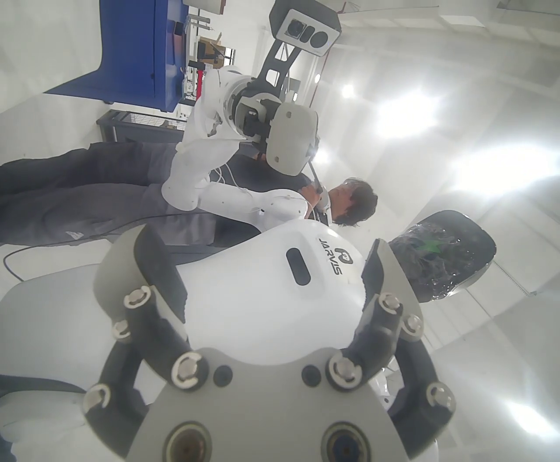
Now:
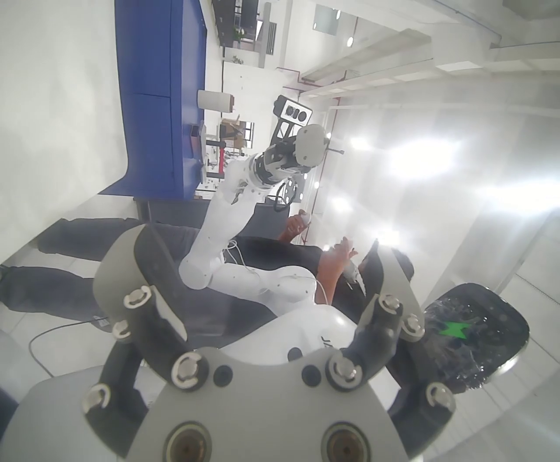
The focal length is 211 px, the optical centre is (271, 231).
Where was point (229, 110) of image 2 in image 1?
[219, 12]
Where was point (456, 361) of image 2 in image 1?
[430, 270]
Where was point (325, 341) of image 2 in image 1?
[322, 242]
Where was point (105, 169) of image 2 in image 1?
[77, 53]
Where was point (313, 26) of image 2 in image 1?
out of view
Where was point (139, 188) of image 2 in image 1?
[112, 89]
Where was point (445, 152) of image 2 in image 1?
[430, 112]
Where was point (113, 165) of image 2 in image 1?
[86, 50]
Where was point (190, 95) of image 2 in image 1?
out of view
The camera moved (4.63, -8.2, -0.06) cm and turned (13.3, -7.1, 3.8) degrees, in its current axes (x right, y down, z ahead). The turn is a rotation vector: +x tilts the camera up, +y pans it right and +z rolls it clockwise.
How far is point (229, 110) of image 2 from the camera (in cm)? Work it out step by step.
Same point in image 1: (219, 12)
Lens distortion: too large to triangulate
Depth ≈ 90.7 cm
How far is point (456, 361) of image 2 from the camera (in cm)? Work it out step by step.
Same point in image 1: (430, 270)
Lens distortion: too large to triangulate
Depth ≈ 32.9 cm
